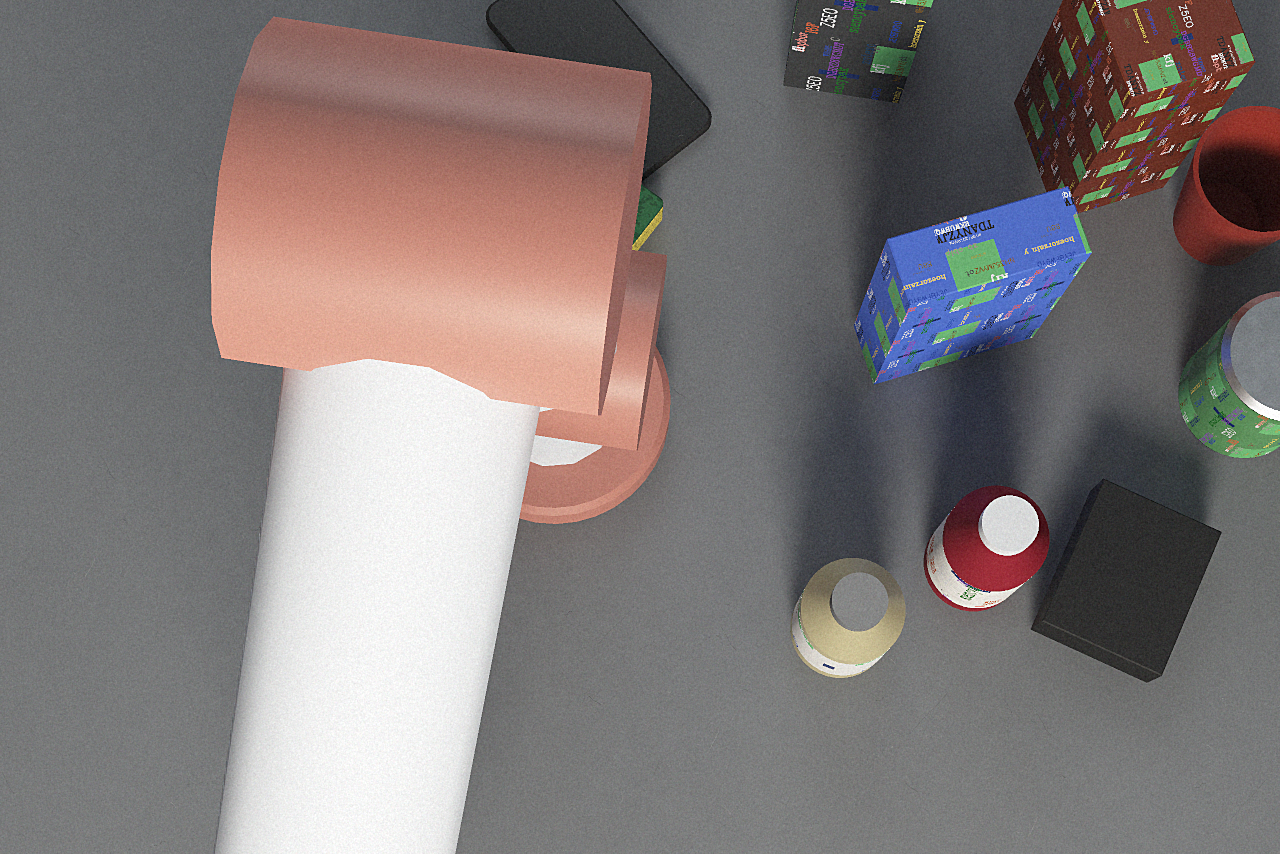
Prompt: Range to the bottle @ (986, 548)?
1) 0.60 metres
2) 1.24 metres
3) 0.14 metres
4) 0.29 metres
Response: 2) 1.24 metres

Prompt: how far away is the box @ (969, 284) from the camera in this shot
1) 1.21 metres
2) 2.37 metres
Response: 1) 1.21 metres

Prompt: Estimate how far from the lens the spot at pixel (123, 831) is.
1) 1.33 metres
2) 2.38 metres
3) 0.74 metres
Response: 1) 1.33 metres

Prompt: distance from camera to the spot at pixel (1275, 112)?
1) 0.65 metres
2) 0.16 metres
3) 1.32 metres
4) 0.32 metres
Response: 3) 1.32 metres

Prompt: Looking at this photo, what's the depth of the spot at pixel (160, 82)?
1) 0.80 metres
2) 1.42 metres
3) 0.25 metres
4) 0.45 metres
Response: 2) 1.42 metres

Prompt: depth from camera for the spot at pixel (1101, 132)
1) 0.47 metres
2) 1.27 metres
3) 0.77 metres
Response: 2) 1.27 metres

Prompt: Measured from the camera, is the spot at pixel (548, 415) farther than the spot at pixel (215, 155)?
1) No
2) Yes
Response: 1) No

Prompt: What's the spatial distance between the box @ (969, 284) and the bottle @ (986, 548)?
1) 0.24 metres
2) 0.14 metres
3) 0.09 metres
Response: 2) 0.14 metres

